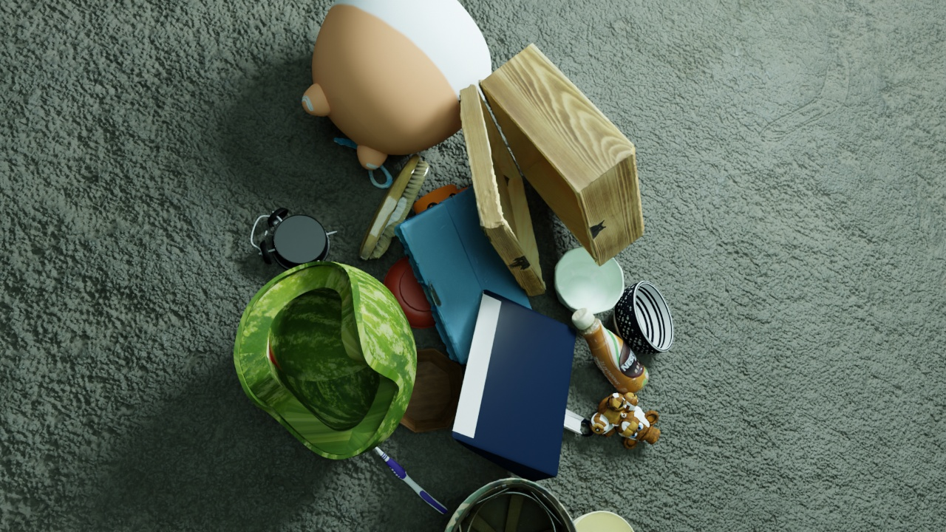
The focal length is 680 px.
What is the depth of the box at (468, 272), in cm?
103.2
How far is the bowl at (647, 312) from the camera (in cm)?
112.6
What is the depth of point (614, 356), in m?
1.06
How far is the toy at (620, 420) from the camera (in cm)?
108.8
